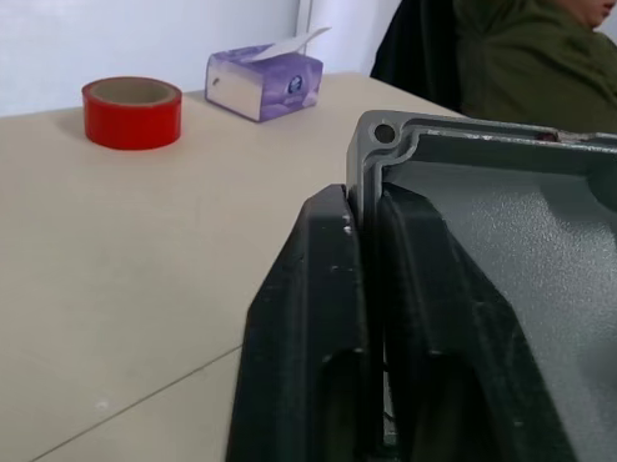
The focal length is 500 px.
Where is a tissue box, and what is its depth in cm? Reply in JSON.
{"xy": [269, 88], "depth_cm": 59.0}
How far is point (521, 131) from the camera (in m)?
0.10
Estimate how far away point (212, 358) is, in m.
0.28
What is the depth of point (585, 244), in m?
0.10
